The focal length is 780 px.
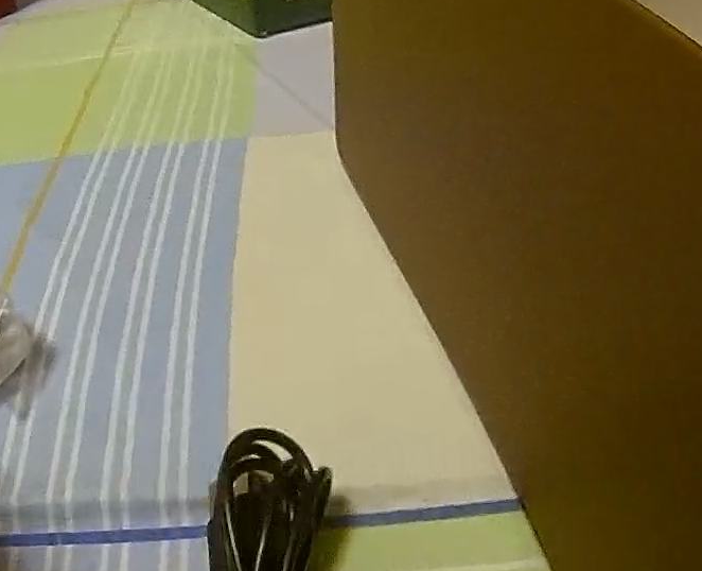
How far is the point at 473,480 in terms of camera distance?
189 millimetres

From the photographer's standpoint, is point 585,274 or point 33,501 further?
point 33,501

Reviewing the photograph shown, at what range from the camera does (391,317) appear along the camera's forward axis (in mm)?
232

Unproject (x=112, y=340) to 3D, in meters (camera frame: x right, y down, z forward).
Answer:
(-0.069, 0.015, 0.224)

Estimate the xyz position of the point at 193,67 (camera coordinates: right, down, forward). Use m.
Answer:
(-0.071, -0.104, 0.361)

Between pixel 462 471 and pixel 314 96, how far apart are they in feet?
0.649

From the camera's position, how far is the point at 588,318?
5.39 inches

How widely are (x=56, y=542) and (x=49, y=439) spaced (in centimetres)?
3.2

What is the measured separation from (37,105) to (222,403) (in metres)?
0.207

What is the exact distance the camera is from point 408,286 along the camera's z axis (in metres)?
0.241

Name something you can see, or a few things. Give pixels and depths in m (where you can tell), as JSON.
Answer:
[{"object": "coiled black cable", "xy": [268, 507]}, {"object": "open brown box", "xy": [638, 317], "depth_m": 0.120}]

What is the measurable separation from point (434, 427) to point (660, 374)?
0.302 ft

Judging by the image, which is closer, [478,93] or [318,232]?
[478,93]

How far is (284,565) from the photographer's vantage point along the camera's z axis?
137 millimetres

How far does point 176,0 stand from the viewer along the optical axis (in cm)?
43.5

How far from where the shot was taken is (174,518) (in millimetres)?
179

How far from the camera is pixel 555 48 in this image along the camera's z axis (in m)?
0.128

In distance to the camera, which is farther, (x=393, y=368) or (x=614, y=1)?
(x=393, y=368)
